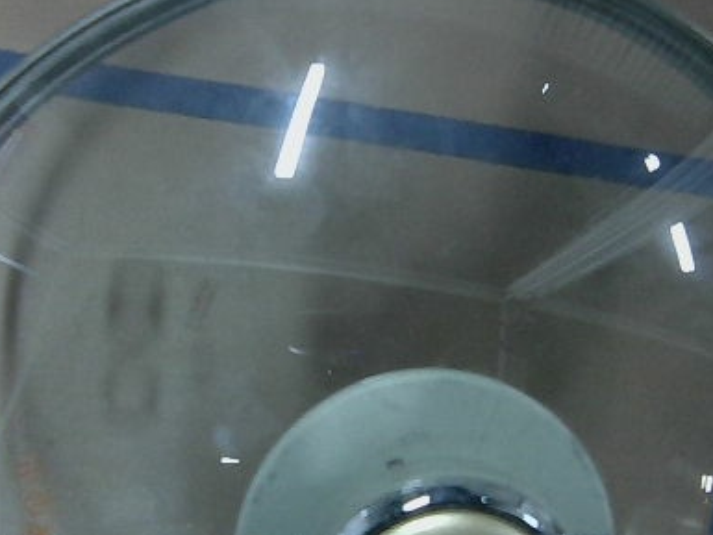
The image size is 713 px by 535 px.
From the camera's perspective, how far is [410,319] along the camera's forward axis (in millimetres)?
230

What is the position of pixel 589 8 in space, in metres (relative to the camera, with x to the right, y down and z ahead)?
(0.052, -0.058, 0.190)

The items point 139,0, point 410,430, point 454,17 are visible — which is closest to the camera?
point 410,430

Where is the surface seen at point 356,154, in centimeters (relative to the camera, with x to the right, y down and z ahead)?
(0.0, -2.9, 22.3)

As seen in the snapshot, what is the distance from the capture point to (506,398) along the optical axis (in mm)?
160

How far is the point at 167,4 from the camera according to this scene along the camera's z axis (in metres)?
0.195

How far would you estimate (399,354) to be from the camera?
232mm

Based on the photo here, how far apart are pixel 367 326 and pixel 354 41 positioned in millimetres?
74

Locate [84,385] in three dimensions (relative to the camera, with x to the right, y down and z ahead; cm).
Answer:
(-7.2, 3.1, 22.8)

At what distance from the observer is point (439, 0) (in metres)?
0.213

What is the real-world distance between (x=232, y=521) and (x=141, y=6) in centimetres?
13.3

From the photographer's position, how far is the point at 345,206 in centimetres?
22.5

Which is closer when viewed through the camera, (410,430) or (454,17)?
(410,430)

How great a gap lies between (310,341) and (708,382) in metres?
0.110

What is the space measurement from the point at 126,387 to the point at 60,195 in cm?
5.3

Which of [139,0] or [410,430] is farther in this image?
[139,0]

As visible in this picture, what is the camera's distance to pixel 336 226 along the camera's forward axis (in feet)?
0.740

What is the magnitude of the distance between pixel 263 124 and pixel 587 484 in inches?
4.72

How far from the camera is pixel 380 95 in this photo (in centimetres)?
22.1

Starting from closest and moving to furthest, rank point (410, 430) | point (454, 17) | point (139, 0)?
point (410, 430) < point (139, 0) < point (454, 17)

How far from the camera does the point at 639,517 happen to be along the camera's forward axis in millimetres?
240

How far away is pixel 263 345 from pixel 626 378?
10.0 centimetres
